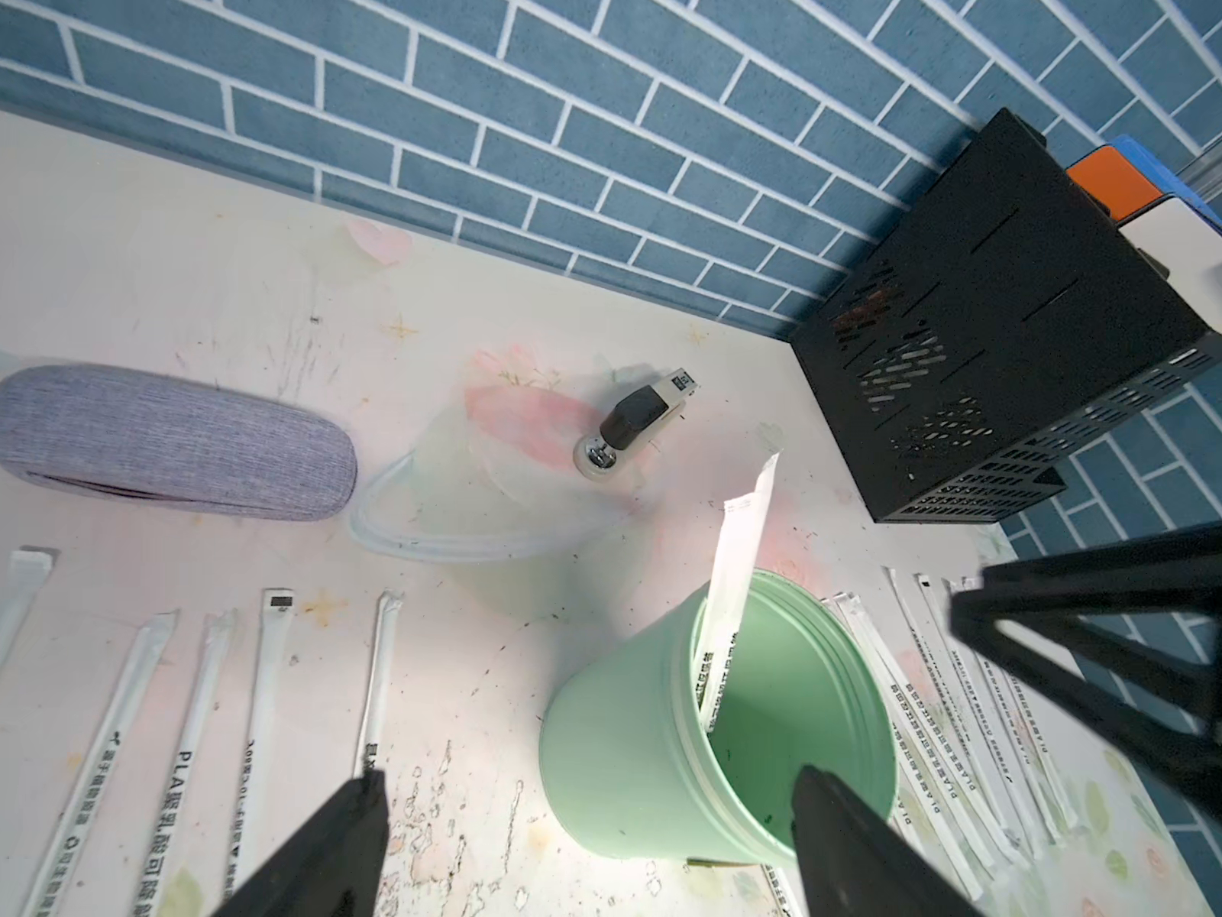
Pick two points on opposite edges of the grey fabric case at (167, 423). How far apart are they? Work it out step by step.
Actual span ≈ 6.5 cm
Edges: (155, 504), (175, 377)
Span in the image = sqrt((175 - 155)^2 + (504 - 377)^2) = 129 px
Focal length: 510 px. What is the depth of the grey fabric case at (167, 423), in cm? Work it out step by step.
Depth = focal length * actual span / span in the image = 510 * 6.5 / 129 = 25.7 cm
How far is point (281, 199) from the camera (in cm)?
41.1
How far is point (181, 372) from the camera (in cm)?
31.7
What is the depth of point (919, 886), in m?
0.06
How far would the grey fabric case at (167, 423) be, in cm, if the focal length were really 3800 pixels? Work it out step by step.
Depth = focal length * actual span / span in the image = 3800 * 6.5 / 129 = 191.5 cm
